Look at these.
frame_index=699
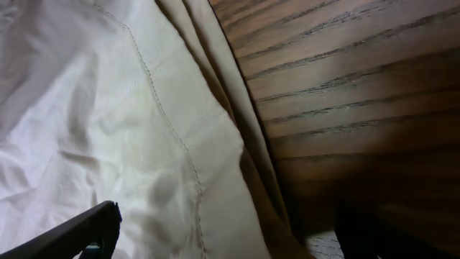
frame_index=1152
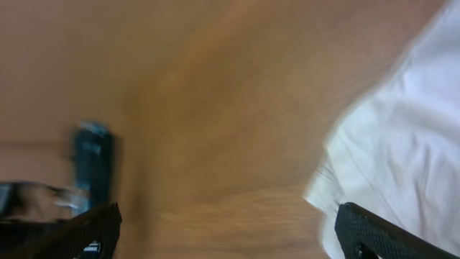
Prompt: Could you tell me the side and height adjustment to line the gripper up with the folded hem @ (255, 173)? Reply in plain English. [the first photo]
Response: Shift it 1.3 cm to the right and 0.5 cm up.

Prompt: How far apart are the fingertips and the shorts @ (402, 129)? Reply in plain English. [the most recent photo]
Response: approx 24.4 cm

